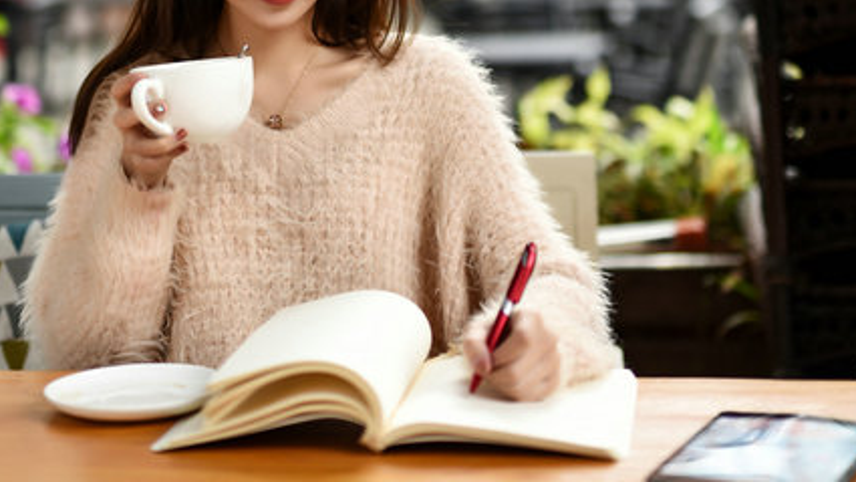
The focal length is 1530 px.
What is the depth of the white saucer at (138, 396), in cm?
176.8
